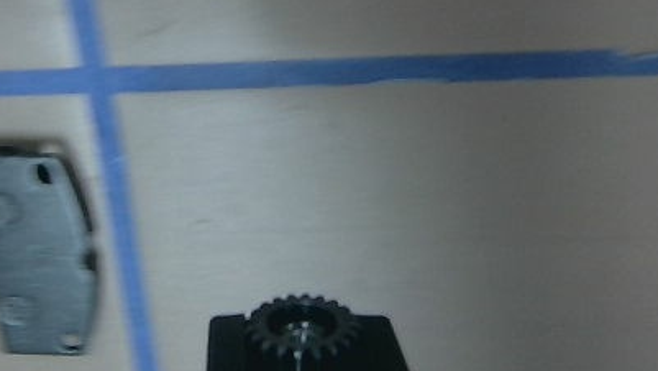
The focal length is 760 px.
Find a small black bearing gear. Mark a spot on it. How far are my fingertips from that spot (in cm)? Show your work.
Where the fingertips would meet: at (299, 363), depth: about 16.0 cm
Small black bearing gear: at (304, 337), depth: about 15.2 cm
Forward = object depth - fingertip depth = 15.2 - 16.0 = -0.8 cm
Right of the fingertips: about 0.0 cm
Down from the fingertips: about -0.8 cm
Straight-line distance = sqrt(forward^2 + right^2 + down^2) = sqrt((-0.8)^2 + 0.0^2 + (-0.8)^2) = 1.1 cm
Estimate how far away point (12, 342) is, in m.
0.304
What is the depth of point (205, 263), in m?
0.294
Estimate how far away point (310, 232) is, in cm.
28.5
